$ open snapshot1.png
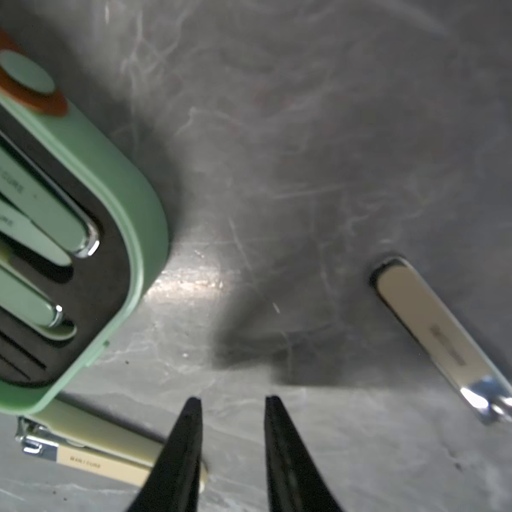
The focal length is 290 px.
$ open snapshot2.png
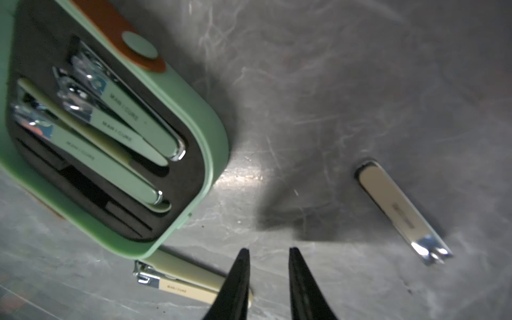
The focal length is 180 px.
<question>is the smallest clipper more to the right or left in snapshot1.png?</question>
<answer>Right</answer>
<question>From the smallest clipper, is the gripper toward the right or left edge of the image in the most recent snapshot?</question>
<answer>Left</answer>
